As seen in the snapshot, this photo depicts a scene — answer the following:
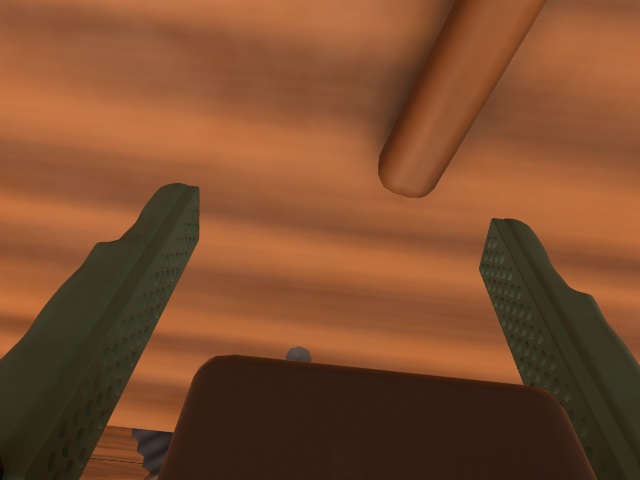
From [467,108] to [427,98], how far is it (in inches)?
0.50

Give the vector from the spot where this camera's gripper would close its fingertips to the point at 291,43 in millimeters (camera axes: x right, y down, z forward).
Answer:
(-16, -62, 30)

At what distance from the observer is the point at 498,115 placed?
211 mm

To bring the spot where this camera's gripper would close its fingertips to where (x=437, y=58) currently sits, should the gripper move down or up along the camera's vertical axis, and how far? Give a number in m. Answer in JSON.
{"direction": "up", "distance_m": 0.052}

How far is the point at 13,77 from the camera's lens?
214 mm

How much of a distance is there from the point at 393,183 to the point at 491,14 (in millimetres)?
64

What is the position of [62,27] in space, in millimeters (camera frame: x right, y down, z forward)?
(-86, -71, 200)

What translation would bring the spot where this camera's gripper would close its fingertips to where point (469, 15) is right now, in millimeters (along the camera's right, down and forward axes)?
(36, -60, -1)

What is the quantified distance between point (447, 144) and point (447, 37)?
34 mm

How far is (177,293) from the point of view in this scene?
0.286 meters

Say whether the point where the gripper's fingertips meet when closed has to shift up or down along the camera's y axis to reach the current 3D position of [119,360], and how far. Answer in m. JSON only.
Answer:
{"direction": "down", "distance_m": 0.025}

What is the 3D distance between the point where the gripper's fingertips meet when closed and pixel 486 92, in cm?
6.3

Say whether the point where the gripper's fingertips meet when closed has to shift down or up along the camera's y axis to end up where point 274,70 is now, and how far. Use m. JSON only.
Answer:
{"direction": "up", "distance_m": 0.055}

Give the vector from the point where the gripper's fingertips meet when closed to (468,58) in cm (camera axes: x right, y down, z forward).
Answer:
(3.7, -5.0, 0.5)

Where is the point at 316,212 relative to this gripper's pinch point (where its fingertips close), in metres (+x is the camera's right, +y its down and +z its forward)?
(-0.008, -0.008, 0.078)

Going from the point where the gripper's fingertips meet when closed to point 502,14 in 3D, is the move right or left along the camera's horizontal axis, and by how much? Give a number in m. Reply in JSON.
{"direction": "right", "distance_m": 0.044}

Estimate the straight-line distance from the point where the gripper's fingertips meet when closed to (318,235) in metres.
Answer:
0.086

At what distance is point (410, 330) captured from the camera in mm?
293

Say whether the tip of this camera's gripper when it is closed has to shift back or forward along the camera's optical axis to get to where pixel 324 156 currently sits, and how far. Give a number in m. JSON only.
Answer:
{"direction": "forward", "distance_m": 0.059}

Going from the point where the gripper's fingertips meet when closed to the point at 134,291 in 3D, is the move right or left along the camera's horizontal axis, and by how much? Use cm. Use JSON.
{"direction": "left", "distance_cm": 4.2}
